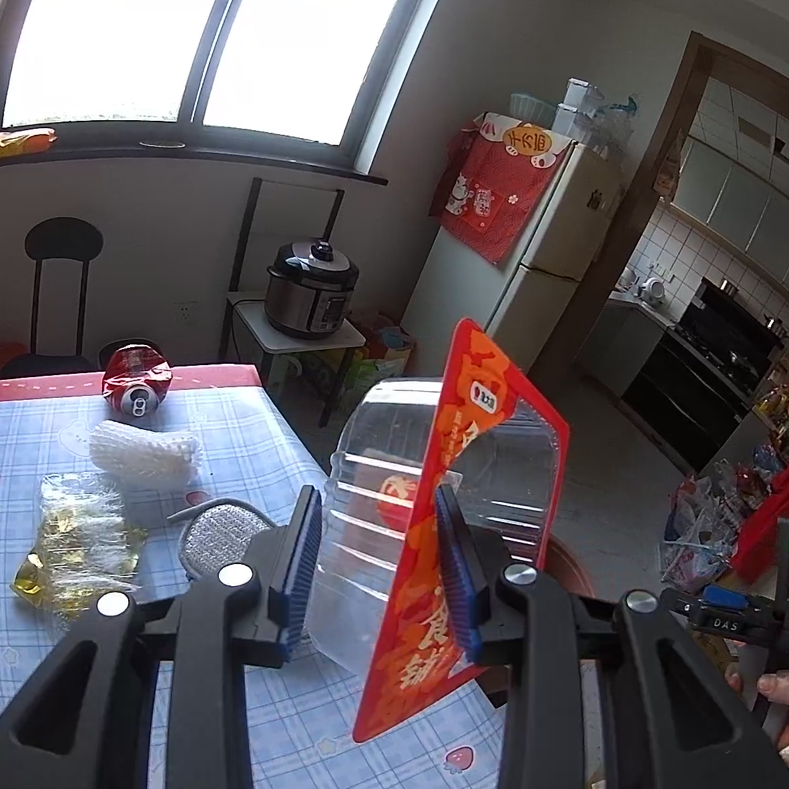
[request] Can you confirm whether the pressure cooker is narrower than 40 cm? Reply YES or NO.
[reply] YES
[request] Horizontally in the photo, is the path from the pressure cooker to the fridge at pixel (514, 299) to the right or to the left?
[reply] right
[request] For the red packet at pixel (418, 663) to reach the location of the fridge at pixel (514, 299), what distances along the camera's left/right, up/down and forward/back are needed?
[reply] 49.3 cm right / 44.2 cm up / 131.3 cm forward
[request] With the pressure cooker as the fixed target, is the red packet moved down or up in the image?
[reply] up
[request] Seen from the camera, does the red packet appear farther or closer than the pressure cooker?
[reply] closer
